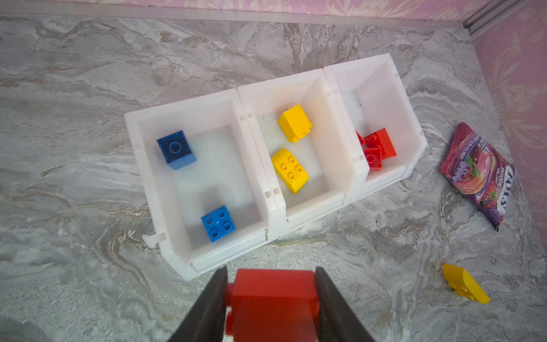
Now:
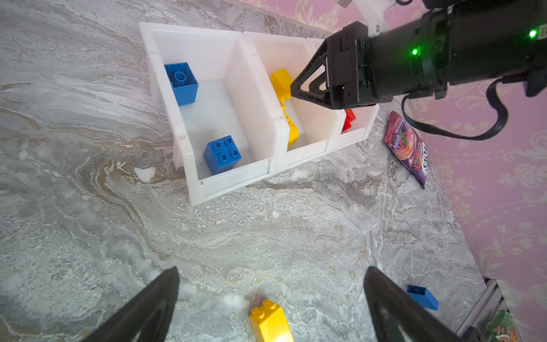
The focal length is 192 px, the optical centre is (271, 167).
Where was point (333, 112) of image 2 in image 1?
[351, 165]
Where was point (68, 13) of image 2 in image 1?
[86, 87]
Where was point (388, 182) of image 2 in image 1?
[438, 225]
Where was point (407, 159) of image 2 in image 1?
[473, 194]
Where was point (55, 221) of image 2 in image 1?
[84, 287]
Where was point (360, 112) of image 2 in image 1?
[400, 144]
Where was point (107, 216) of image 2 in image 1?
[121, 282]
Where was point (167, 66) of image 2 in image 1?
[161, 140]
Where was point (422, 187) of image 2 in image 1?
[495, 228]
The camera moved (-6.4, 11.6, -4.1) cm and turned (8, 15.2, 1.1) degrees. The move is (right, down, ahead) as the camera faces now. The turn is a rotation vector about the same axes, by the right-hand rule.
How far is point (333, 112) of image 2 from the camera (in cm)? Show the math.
In image 1: (351, 165)
Lens distortion: small
Corrected for the turn = (351, 165) rotated by (-8, -15.2, -1.1) degrees = (297, 190)
Shift in y = 190 - 112 = 78 px
Pixels from centre = 190 - 167 = 23 px
Depth = (focal length · move down - pixels from centre · move ahead) / shift = (192 · 11.6 - 23 · (-4.1)) / 78 = (2227.2 - (-94.3)) / 78 = 2321.5 / 78 = 29.8 cm
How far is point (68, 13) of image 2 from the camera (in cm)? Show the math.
In image 1: (86, 87)
Lens distortion: small, but non-square pixels can throw off triangulation
Depth by eye ≈ 24.1 cm
